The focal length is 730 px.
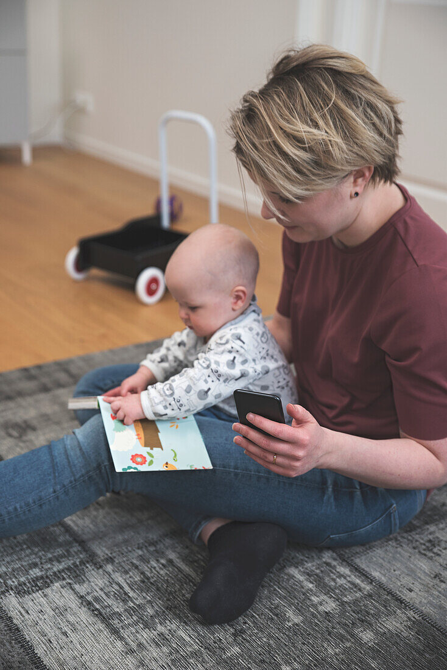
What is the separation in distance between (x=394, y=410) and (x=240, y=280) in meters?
0.34

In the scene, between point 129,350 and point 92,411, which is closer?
point 92,411

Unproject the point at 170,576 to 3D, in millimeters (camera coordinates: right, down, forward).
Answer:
(-84, 382, 1159)

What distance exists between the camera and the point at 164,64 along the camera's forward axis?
12.2 ft

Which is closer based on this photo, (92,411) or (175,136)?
(92,411)

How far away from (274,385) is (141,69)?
10.0 feet

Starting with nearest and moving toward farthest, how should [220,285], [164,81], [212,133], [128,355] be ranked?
[220,285], [128,355], [212,133], [164,81]

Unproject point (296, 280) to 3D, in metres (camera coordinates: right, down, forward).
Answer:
(0.13, -0.10, 1.31)

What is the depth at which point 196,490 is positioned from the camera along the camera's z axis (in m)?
1.13

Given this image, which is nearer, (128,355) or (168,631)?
(168,631)

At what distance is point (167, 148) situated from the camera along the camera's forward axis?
388cm

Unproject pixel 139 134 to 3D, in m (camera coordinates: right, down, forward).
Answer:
(-0.46, -1.09, 4.00)

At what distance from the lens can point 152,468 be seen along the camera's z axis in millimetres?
1100

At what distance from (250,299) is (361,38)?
1.93 metres

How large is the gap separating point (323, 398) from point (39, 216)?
7.75 ft

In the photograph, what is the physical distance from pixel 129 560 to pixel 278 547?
0.25 m

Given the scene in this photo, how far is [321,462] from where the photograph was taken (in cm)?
96

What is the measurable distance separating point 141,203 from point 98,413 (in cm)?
245

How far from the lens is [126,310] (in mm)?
2342

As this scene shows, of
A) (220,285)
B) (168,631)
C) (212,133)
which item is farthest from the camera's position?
(212,133)

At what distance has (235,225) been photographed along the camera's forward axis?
3.18 m

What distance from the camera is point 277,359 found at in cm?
125

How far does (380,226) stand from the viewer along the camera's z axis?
108 centimetres
